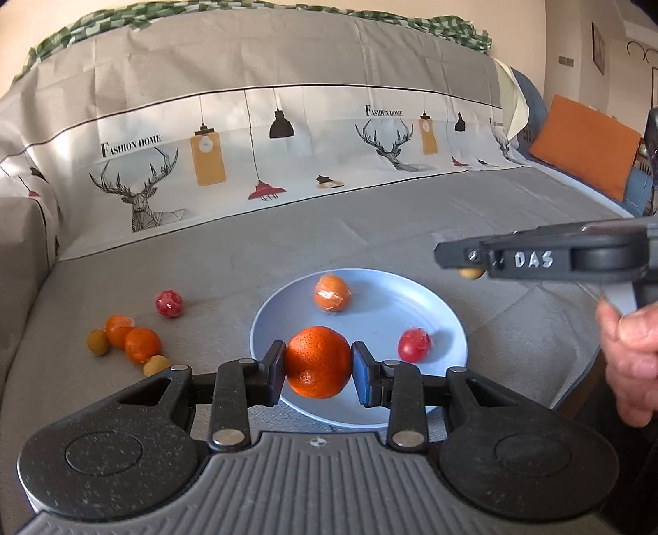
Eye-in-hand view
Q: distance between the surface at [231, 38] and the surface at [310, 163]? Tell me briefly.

Taking depth into account, the surface at [231, 38] and the surface at [310, 163] are 34.7 cm apart.

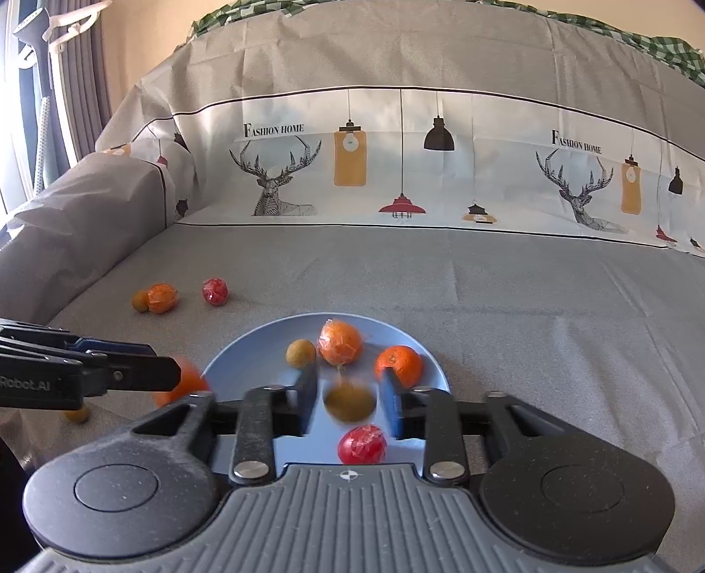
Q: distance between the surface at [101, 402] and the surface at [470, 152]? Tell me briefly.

Taking depth into account, the surface at [101, 402] and the surface at [470, 152] are 66.7 cm apart.

